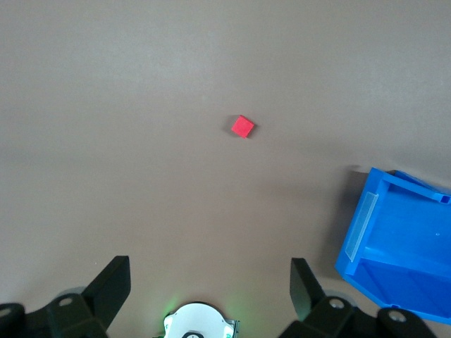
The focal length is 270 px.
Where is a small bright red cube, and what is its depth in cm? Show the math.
Location: (243, 126)
Edges: (235, 121), (250, 131)
Apparent size = √((250 − 235)² + (131 − 121)²) = 18 px
True size ≈ 3.7 cm
Depth = focal length × true size ÷ apparent size = 270 × 3.7 ÷ 18 = 55.5 cm
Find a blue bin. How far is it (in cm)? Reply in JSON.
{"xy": [395, 255], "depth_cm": 63.5}
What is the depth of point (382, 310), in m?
0.101
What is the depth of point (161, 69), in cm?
58.0
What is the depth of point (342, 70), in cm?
54.9
